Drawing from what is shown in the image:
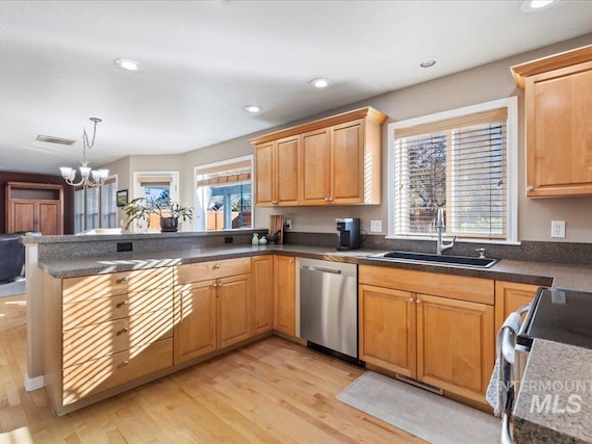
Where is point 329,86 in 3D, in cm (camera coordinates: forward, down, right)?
(291, -127, 31)

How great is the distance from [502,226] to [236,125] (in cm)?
318

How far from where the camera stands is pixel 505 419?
0.74 metres

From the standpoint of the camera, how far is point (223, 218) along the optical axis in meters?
5.19

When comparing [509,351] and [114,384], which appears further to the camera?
[114,384]

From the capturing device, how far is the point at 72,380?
191 cm

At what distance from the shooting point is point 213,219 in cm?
532

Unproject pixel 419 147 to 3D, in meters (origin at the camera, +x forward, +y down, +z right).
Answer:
(2.87, -0.69, 1.14)

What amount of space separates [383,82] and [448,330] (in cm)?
212

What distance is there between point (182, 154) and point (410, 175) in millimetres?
4372

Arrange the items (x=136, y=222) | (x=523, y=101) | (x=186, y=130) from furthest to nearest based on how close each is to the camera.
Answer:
(x=136, y=222)
(x=186, y=130)
(x=523, y=101)

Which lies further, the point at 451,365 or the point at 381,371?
the point at 381,371

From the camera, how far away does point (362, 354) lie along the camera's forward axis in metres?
2.52

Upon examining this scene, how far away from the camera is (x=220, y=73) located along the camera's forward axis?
2.63 m

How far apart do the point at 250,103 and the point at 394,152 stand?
5.23ft

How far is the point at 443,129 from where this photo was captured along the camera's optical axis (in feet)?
8.93

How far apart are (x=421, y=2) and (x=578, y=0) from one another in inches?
34.6

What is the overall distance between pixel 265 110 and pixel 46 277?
8.49ft

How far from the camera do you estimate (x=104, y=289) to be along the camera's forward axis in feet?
6.65

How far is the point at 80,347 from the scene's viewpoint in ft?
6.35

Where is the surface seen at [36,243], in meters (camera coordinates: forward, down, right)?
(2.19, 0.16, -1.86)

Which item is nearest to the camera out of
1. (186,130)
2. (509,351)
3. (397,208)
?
(509,351)

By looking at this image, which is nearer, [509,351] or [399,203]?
[509,351]
